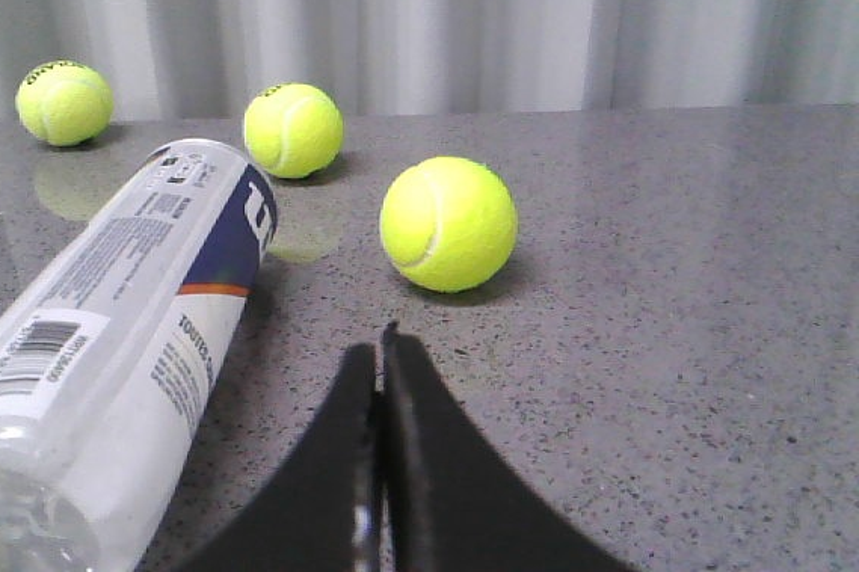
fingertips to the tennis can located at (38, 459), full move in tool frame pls left: 85 mm, down: 55 mm, forward: 50 mm
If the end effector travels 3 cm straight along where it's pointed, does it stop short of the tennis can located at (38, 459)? yes
